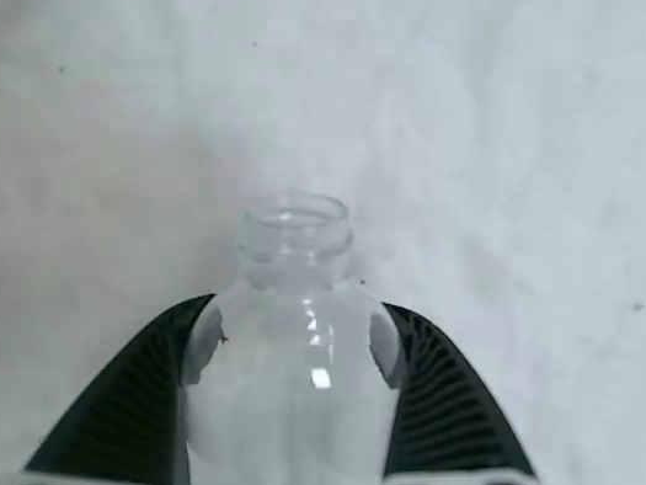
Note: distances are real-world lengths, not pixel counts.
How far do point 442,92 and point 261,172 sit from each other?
0.049 m

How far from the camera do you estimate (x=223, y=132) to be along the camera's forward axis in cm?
13.8

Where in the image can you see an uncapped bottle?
(297, 331)

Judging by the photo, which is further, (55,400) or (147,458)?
(55,400)

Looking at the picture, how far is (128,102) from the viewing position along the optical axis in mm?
136

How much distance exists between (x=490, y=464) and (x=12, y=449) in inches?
5.12

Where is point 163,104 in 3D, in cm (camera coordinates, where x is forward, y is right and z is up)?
(13.6, -3.9, 3.4)

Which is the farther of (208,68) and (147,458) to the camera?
(208,68)

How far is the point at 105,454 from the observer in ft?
0.284

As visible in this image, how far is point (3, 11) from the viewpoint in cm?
13.0

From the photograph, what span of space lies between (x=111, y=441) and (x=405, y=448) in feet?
0.158

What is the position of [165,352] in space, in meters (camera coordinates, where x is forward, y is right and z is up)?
(0.112, -0.032, -0.022)

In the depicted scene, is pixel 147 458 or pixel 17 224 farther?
pixel 17 224

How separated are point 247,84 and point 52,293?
0.243 ft

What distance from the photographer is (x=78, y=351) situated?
0.480 feet

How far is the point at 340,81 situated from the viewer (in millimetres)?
138

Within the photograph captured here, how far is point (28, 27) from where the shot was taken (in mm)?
131

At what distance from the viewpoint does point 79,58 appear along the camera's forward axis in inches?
5.25
